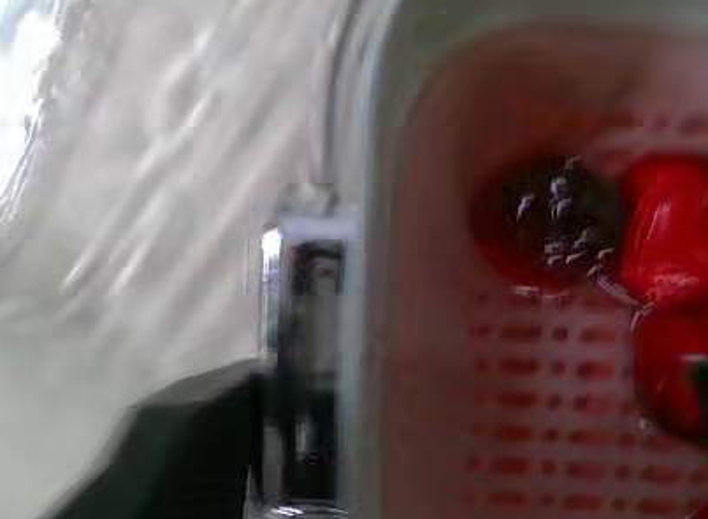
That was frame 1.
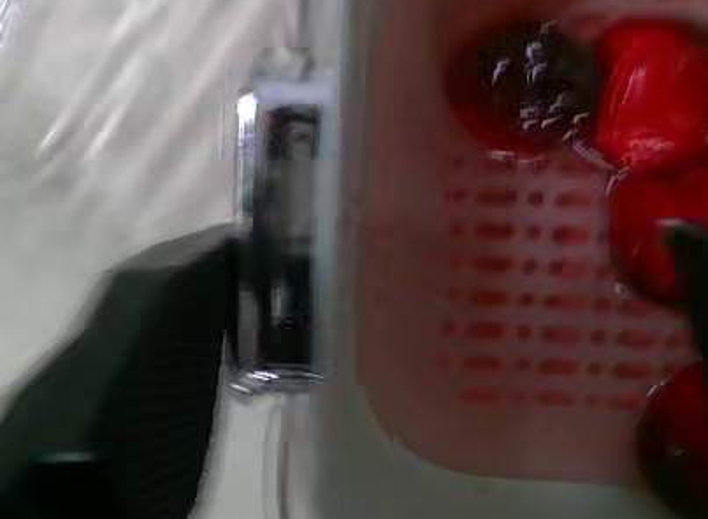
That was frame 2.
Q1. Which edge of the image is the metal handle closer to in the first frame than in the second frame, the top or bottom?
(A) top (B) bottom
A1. B

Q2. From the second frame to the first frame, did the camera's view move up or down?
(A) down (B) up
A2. B

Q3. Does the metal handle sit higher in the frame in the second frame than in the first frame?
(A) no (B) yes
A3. B

